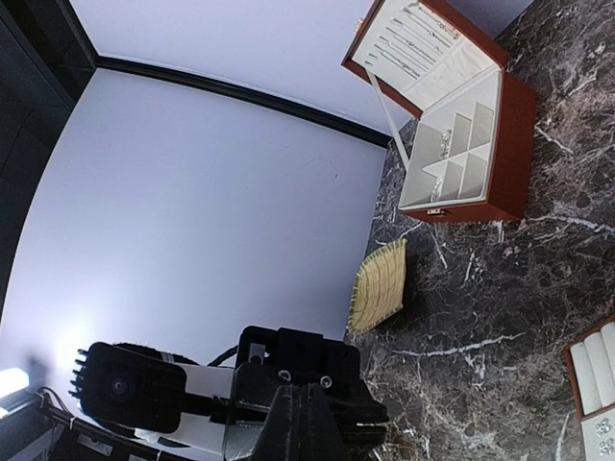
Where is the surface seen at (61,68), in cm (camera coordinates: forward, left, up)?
(202.2, 197.4, 135.9)

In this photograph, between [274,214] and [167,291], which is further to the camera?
[274,214]

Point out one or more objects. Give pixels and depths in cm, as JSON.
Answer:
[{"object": "red-brown box", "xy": [514, 125], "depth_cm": 30.6}, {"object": "woven straw-coloured mat", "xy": [378, 285], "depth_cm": 61.6}]

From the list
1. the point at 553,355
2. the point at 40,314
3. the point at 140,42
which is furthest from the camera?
the point at 140,42

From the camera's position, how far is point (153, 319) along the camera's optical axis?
0.74m

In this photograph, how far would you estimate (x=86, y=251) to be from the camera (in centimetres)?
73.4

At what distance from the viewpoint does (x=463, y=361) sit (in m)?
0.33

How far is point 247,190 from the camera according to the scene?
2.748 ft

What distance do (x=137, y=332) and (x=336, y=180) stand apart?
2.151 ft

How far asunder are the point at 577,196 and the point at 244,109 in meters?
0.83

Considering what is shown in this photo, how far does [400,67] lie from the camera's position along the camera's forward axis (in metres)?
0.46

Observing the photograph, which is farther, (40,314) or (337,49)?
(40,314)

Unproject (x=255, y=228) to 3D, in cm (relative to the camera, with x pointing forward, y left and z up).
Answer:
(82.2, 10.9, 0.9)

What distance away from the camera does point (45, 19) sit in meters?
1.58

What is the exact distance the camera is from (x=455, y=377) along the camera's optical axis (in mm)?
336

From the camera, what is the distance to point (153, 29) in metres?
0.67

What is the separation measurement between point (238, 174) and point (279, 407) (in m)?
0.80

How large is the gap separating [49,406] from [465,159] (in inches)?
43.30
